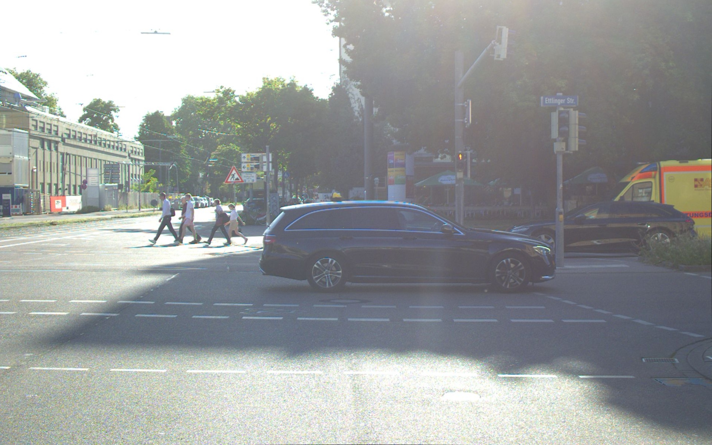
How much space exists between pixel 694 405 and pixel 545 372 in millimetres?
2088

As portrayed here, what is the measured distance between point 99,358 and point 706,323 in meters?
8.04

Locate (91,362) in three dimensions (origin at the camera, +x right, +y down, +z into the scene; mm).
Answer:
(-2468, 1350, 11963)

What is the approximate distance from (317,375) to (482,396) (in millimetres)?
1678

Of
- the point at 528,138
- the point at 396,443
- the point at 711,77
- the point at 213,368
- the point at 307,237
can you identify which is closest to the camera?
the point at 396,443

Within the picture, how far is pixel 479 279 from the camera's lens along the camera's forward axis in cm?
2037

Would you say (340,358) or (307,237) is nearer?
(340,358)

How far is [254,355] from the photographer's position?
12.7 m

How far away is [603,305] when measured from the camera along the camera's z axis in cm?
1862

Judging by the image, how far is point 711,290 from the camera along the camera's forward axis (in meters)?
20.6

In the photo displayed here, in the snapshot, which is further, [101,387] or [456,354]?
[456,354]

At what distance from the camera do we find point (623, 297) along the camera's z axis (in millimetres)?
19788

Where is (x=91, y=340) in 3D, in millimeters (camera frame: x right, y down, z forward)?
(-2828, 1316, 13675)

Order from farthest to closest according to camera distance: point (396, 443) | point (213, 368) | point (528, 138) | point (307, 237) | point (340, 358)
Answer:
point (528, 138) → point (307, 237) → point (340, 358) → point (213, 368) → point (396, 443)

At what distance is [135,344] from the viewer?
13.4 meters

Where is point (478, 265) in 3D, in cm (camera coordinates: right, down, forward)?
(201, 76, 2039)

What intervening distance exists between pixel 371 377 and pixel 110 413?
114 inches

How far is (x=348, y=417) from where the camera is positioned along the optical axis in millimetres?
9240

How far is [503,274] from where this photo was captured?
20.4 m

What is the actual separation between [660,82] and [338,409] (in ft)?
114

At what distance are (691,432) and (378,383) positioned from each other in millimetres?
2992

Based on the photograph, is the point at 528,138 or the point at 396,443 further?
the point at 528,138

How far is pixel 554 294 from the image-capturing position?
65.7ft
